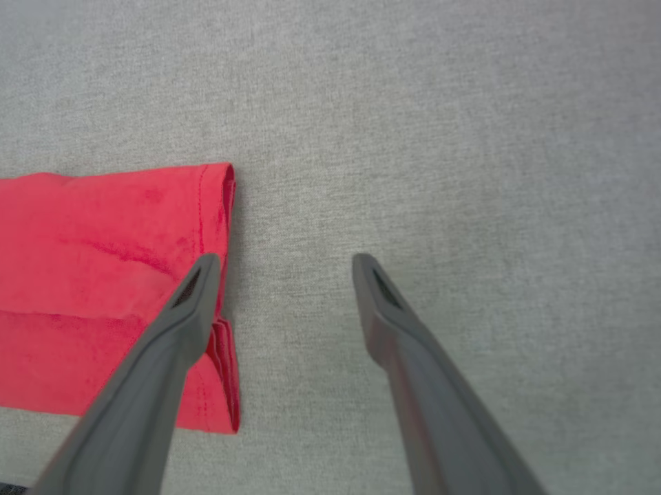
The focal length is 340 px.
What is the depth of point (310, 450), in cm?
16.3
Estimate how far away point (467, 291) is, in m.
0.154
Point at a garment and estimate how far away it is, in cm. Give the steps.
Pixel: (47, 276)
Opposite edges: (36, 174), (40, 412)
Span in the image = sqrt((40 - 36)^2 + (412 - 174)^2) = 238 px
Physical span ≈ 14.3 cm
Distance = focal length * physical span / span in the image = 340 * 14.3 / 238 = 20.4 cm
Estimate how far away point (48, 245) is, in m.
0.191
